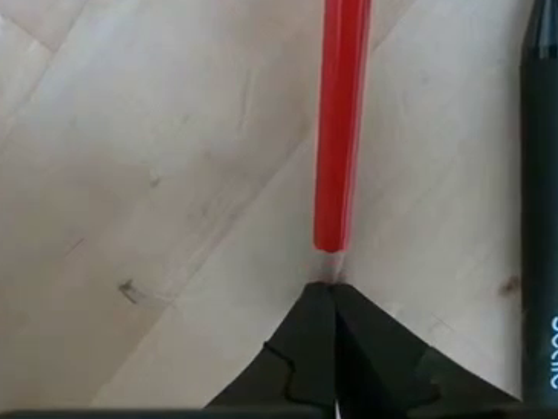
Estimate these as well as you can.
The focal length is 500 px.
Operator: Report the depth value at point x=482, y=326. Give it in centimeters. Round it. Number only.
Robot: 11
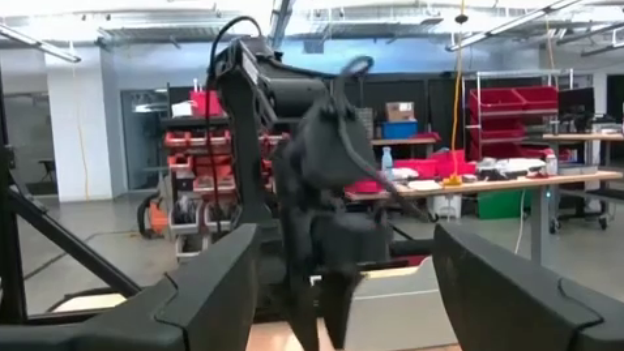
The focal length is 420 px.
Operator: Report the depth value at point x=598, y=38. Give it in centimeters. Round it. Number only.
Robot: 542
